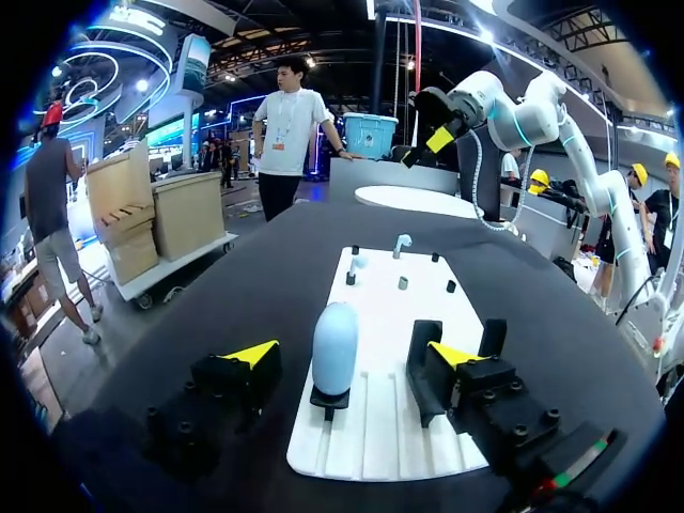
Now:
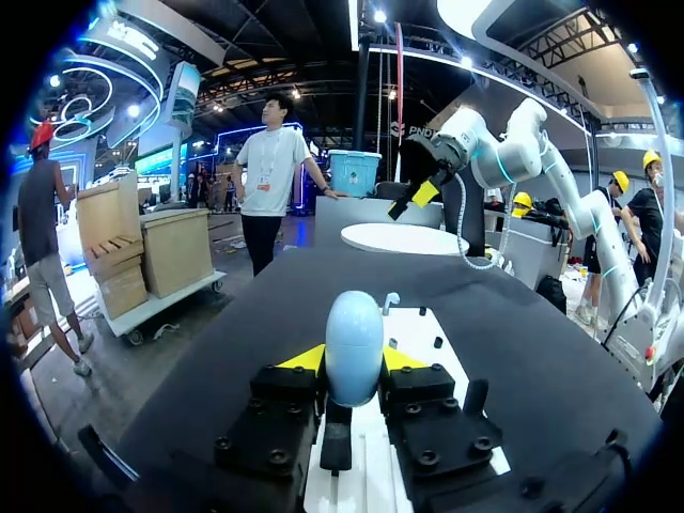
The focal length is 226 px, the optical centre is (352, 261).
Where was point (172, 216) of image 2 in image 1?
[184, 180]
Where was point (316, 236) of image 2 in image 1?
[331, 197]
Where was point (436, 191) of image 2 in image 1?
[451, 138]
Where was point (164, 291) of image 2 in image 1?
[174, 254]
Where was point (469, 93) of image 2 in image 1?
[489, 67]
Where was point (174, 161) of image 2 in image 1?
[186, 131]
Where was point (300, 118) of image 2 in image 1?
[316, 85]
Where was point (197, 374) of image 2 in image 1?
[194, 310]
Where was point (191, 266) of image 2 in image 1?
[203, 229]
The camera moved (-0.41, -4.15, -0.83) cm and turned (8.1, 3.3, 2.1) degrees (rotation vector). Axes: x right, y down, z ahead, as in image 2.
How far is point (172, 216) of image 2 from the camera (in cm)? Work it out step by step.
Match in image 1: (184, 180)
Lens distortion: too large to triangulate
Depth by eye ~ 118.5 cm
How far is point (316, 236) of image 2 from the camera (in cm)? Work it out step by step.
Match in image 1: (331, 197)
Lens distortion: small
Without the rotation = (331, 197) rotated by (-8.1, -3.3, -2.1) degrees = (317, 231)
Parallax in y = 231 - 236 = -5 px, too small to triangulate
Depth by eye ~ 150.2 cm
